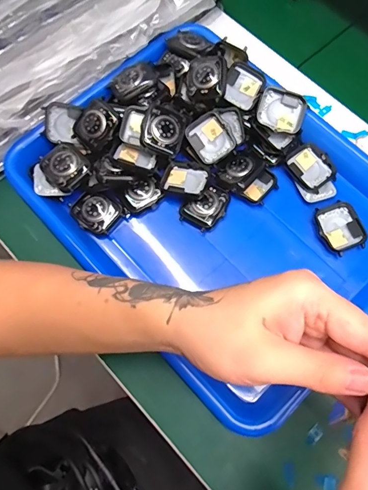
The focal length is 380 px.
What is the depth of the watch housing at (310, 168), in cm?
36.2
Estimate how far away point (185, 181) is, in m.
0.349
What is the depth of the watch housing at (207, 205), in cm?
34.9
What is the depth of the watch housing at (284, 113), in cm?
35.9
